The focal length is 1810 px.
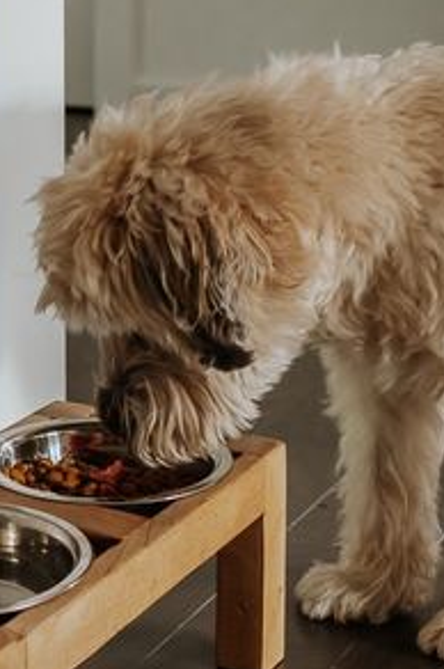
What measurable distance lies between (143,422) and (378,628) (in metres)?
0.57

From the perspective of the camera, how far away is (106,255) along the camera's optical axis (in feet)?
6.13

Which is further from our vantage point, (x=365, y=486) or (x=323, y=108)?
(x=365, y=486)

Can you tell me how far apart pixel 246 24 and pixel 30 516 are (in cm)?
411

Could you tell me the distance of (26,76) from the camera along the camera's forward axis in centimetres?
256

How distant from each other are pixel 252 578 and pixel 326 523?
586 mm

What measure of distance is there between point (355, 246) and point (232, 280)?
0.22 metres

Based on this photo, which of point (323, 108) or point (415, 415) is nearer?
point (323, 108)

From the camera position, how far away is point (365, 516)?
95.4 inches

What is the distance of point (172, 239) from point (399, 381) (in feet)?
1.63

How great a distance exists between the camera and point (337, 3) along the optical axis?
18.8ft

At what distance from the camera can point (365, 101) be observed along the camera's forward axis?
2044 millimetres

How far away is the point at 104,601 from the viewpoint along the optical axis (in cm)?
177

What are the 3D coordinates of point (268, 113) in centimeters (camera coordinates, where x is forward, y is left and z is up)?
(195, -5, 24)

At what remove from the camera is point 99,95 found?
6.07 m

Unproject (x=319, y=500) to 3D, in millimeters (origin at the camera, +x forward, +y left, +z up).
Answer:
(2869, -154, -263)

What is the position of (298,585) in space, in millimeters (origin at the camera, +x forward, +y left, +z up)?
(2473, -105, -343)

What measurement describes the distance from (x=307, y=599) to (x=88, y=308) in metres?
0.68

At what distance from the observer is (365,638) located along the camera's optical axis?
237 cm

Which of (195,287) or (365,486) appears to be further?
(365,486)

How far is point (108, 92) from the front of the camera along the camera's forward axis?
604cm
